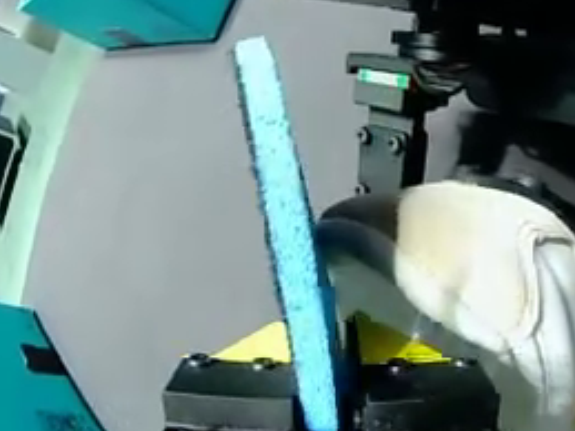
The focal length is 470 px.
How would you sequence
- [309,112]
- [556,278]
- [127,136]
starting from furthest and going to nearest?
[127,136], [309,112], [556,278]

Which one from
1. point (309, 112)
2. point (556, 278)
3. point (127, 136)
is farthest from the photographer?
point (127, 136)

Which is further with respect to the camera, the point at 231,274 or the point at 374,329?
the point at 231,274

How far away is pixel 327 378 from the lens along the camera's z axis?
82 millimetres

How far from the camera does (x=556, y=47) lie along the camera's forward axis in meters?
0.095

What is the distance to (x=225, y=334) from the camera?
0.290 metres

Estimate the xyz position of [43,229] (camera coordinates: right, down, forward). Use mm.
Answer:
(-342, 31, 596)

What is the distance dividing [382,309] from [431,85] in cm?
8.0

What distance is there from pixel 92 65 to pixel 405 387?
0.654 meters

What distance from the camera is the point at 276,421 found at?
0.080m

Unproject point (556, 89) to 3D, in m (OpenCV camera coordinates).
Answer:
(0.066, -0.029, 0.099)

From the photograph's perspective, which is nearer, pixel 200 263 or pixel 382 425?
pixel 382 425

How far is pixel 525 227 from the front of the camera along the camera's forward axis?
0.103 metres

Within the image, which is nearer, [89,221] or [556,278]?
[556,278]

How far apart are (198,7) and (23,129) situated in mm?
4789

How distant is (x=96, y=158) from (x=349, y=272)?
0.466 meters

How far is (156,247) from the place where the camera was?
1.209 ft

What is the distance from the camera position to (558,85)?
0.098 meters

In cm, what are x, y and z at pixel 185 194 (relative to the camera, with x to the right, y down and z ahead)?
(-7.8, -1.5, 35.4)

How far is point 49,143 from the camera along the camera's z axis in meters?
3.418

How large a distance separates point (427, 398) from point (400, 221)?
0.138 feet

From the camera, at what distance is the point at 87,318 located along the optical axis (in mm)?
439

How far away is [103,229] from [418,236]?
408 mm
